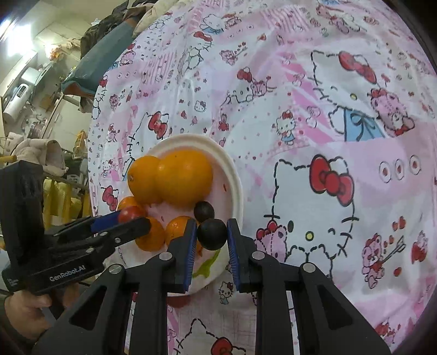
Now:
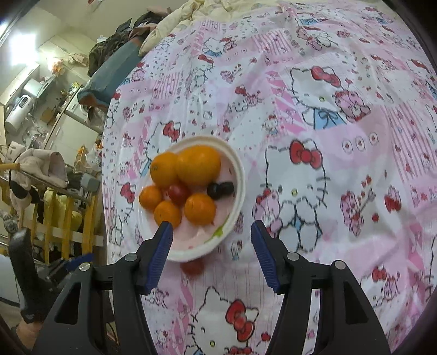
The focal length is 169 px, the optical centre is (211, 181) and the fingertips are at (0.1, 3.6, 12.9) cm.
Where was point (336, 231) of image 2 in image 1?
[351, 282]
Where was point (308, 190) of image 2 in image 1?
[328, 235]
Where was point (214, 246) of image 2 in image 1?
[201, 288]
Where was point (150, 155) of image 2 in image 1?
[133, 154]
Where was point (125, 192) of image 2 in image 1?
[107, 198]
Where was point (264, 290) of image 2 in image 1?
[254, 336]
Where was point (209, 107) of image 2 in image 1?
[203, 95]
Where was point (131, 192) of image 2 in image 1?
[114, 198]
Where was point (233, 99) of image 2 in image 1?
[233, 86]
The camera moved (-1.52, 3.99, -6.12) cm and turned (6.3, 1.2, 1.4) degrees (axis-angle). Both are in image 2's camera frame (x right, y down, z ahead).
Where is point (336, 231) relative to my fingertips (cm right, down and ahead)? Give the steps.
Same point in image 1: (351, 282)
Lens distortion: too large to triangulate
Depth ≈ 14.3 cm
Right of the camera ≈ 13.9 cm
Down from the camera ≈ 5.5 cm
From the fingertips = (right, down, depth) - fingertips = (13.9, 5.5, 14.3) - (0.1, 3.6, 12.9) = (13.8, 1.9, 1.4) cm
Would closing now pinch that exact spot? no
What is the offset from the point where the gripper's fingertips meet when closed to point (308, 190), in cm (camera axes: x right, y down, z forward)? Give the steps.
Same point in image 1: (328, 235)
Lens distortion: too large to triangulate
Depth ≈ 16.1 cm
Right of the camera ≈ 10.4 cm
Down from the camera ≈ 0.9 cm
From the fingertips = (right, down, depth) - fingertips = (10.4, 0.9, 16.1) - (0.1, 3.6, 12.9) = (10.3, -2.7, 3.2) cm
Would closing now pinch that exact spot? no
